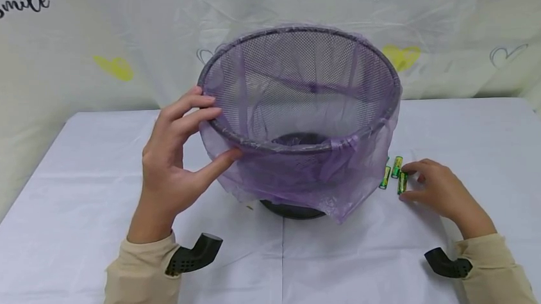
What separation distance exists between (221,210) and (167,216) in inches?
8.23

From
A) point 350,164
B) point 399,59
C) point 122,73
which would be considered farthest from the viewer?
point 122,73

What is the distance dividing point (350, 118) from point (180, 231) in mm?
348

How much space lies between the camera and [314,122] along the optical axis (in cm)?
53.5

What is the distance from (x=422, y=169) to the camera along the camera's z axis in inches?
18.55

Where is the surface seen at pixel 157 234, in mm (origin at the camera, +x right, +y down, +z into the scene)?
(-115, 95, 352)

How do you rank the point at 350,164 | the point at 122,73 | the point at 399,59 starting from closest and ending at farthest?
1. the point at 350,164
2. the point at 399,59
3. the point at 122,73

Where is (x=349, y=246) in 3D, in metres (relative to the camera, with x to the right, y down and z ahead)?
(0.126, 0.165, 0.481)

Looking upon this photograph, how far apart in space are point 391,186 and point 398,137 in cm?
13.1

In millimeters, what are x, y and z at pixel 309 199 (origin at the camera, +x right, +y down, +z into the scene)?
(47, 60, 352)

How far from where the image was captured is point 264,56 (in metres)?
0.431

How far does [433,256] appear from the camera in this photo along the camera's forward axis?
411 millimetres

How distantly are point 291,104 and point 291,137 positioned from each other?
0.258 feet

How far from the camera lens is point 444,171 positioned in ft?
1.443

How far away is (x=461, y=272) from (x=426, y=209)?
5.04 inches

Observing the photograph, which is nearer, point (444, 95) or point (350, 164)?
point (350, 164)

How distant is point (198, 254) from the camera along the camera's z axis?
1.217 ft

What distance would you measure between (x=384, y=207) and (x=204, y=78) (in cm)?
37.2

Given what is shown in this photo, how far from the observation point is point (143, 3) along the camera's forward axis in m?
0.506

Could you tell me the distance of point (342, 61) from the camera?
419 mm

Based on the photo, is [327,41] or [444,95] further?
[444,95]

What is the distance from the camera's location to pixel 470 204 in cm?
40.7
